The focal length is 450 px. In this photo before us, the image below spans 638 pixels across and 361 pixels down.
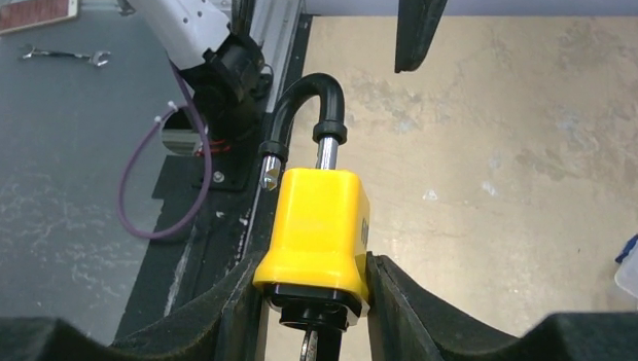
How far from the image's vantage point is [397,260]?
1.617ft

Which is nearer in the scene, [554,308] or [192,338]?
[192,338]

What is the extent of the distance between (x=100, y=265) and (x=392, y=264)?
0.471 meters

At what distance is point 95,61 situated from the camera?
71.0 centimetres

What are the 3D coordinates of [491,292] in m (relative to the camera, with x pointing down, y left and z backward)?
(0.117, -0.179, -0.464)

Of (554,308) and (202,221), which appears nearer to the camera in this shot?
(554,308)

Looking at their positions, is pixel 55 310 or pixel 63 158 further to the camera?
pixel 63 158

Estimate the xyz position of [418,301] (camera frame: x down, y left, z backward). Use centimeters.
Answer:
(2.8, -2.3, -10.2)

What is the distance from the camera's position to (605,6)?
2.260ft

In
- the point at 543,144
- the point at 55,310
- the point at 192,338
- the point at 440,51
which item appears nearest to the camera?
the point at 192,338

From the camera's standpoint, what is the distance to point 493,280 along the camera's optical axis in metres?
0.471

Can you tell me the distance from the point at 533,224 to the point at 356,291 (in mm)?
452

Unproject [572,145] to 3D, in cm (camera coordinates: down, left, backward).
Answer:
(-4.4, -31.9, -55.3)

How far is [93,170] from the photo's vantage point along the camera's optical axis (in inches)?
23.26

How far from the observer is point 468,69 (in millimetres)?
641

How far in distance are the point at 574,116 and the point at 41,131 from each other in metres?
0.737

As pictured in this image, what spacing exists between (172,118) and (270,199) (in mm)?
196

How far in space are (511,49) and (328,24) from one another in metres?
0.288

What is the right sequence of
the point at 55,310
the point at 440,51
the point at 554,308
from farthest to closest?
the point at 440,51, the point at 55,310, the point at 554,308

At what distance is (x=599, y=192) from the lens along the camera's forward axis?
0.513m

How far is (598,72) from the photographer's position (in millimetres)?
614

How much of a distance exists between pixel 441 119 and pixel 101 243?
45.4 cm

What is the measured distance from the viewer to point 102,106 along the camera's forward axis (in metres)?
0.656
